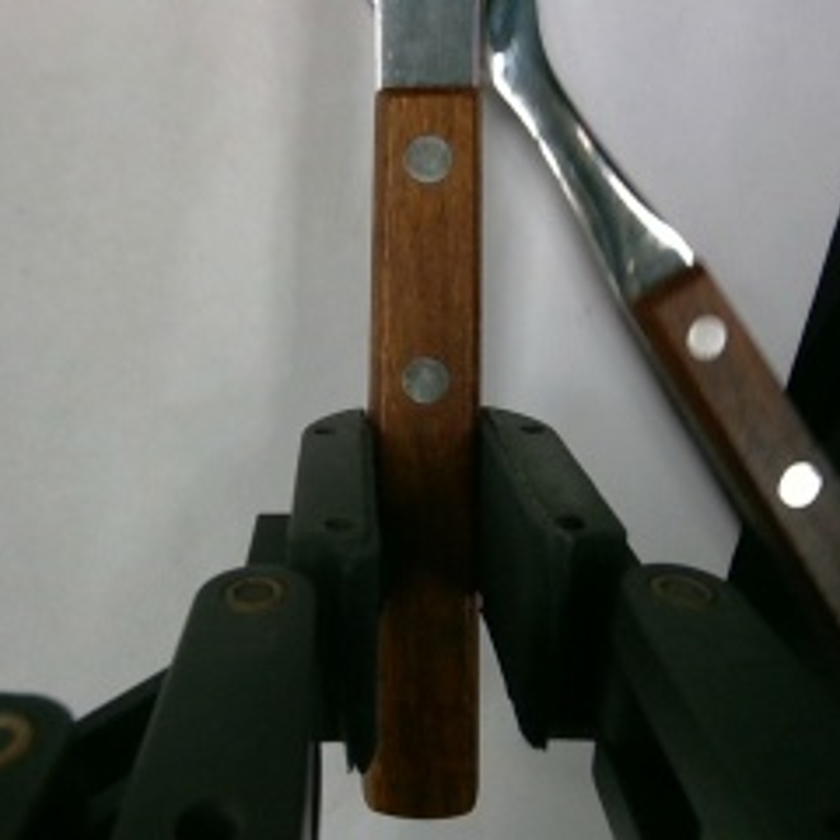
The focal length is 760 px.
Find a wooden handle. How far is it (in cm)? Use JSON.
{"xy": [425, 257], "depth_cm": 8.7}
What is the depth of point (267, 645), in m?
0.059
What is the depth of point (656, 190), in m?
0.122
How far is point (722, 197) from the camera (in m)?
0.121
